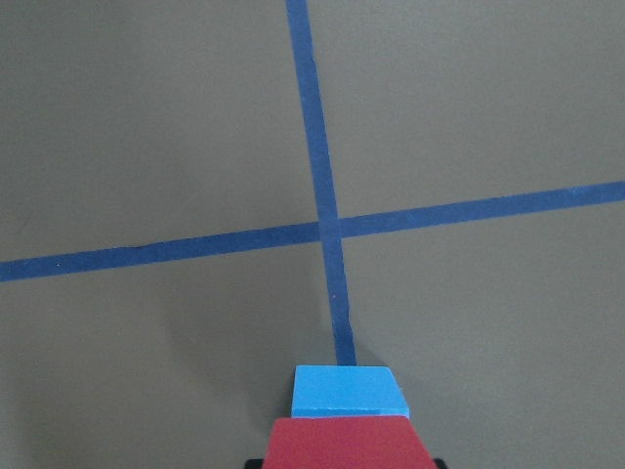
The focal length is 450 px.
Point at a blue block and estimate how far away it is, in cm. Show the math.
Pixel: (378, 391)
Opposite edges: (294, 391), (400, 391)
Size in the image = 400 − 294 = 106 px
Actual size ≈ 4.7 cm
Depth = focal length × actual size / size in the image = 450 × 4.7 / 106 = 20.0 cm
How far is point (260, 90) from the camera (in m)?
0.221
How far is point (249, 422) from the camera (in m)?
0.233
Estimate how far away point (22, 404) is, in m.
0.231
